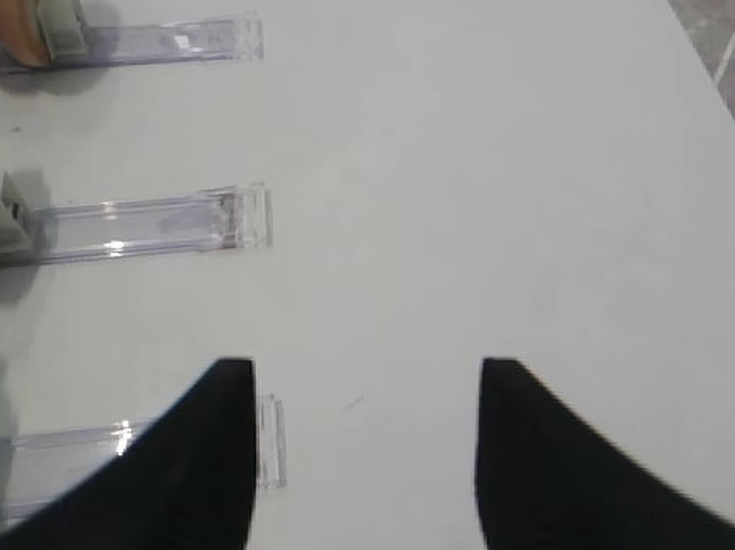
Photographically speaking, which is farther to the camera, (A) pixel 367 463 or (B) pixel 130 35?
(B) pixel 130 35

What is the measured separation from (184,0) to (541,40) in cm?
22.7

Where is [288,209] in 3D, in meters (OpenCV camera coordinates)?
(-0.040, -0.033, 0.389)

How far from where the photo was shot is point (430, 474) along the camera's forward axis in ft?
1.015

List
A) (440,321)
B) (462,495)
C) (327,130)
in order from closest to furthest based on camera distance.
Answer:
1. (462,495)
2. (440,321)
3. (327,130)

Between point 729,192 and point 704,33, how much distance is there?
1489mm

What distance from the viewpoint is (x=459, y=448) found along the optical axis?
31.6 centimetres

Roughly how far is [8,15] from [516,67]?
279mm

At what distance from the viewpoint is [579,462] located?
0.286ft

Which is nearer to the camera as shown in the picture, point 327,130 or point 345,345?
point 345,345

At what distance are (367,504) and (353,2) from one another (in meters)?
0.329

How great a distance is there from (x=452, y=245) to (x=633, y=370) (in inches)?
3.96

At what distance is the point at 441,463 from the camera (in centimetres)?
31.2

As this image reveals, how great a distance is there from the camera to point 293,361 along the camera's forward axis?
336 millimetres

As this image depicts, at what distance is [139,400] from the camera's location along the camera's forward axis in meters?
0.323

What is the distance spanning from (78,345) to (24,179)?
0.108 m

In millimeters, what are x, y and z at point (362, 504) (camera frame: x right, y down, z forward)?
(-2, 88, 301)

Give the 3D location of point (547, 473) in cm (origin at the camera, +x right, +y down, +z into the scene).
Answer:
(2.0, 2.2, 8.8)

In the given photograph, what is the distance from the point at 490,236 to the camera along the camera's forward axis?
0.384 m

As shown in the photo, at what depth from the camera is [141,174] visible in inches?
15.68

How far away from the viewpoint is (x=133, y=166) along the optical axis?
40.1 cm

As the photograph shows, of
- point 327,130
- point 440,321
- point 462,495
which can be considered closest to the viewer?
point 462,495

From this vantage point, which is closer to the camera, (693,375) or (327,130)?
(693,375)
